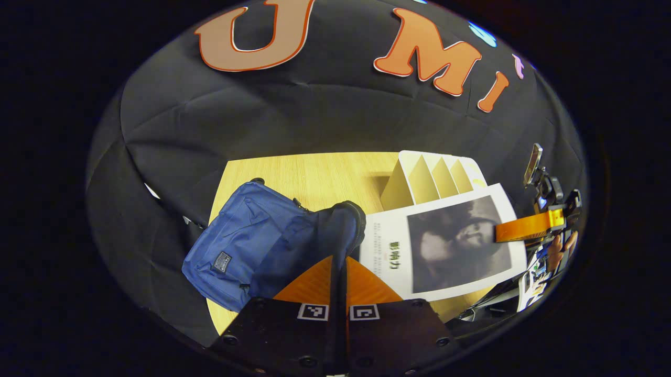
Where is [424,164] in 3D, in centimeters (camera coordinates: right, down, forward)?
(25.0, -9.0, 42.2)

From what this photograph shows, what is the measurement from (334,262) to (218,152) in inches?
24.29

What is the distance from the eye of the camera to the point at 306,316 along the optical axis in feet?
0.190

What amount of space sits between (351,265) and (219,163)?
2.166 ft

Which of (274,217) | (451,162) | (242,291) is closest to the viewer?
(242,291)

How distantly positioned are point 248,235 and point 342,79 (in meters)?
0.485

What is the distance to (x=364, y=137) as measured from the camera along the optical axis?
585 millimetres

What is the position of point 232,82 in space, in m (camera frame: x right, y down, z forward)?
(-0.274, -0.332, 0.286)

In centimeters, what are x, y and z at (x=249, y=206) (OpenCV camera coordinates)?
(-19.5, 3.6, 34.4)

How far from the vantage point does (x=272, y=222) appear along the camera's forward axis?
1.101ft

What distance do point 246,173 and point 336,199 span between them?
0.342 metres

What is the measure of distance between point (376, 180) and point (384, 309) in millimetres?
557

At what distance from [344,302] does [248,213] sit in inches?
12.81

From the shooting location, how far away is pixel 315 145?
1.924 ft

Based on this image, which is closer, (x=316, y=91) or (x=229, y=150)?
(x=316, y=91)

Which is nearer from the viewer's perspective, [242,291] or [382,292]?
[382,292]

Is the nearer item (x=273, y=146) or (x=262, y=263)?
(x=262, y=263)

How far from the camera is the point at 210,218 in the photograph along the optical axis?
41.9 centimetres

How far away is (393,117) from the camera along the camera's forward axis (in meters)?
0.500

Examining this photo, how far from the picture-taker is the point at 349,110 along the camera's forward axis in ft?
1.500

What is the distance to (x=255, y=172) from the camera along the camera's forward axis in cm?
55.7

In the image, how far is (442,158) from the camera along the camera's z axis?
17.59 inches

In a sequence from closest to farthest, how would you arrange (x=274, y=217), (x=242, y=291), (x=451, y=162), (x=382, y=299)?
(x=382, y=299), (x=242, y=291), (x=274, y=217), (x=451, y=162)
